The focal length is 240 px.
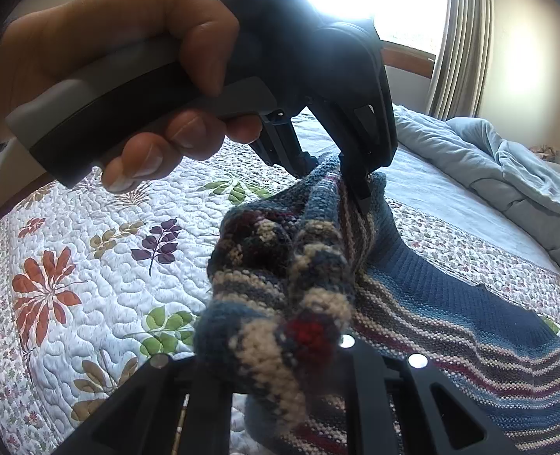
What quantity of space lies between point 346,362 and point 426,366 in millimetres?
29

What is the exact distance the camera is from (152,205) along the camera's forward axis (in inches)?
13.82

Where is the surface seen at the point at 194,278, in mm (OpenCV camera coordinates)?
(-96, 56, 253)

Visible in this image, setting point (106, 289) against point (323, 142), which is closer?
point (106, 289)

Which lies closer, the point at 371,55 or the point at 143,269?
the point at 371,55

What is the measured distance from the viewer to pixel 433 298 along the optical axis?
0.219 metres

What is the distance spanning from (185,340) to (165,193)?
0.885 feet

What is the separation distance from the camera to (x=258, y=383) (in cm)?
6.2

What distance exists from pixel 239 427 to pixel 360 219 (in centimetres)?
18.2

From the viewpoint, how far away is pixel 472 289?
229 mm

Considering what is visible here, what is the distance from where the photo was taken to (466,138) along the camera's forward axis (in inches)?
28.08

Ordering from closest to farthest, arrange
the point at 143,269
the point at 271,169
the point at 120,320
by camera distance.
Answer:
1. the point at 120,320
2. the point at 143,269
3. the point at 271,169

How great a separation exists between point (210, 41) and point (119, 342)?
243 mm

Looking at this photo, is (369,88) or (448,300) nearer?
(369,88)

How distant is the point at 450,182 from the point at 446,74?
1.068 m

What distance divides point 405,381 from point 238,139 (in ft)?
0.420

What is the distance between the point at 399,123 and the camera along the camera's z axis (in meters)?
0.775

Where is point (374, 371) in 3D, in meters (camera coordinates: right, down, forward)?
(0.030, 0.045, 0.062)

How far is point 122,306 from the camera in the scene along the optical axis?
0.663 ft

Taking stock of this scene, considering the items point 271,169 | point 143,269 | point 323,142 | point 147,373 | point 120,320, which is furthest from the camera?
point 323,142

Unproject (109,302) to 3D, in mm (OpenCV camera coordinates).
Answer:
(-183, 77, 200)

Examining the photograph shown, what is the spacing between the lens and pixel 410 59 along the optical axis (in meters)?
1.204

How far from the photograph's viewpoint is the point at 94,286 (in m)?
0.210
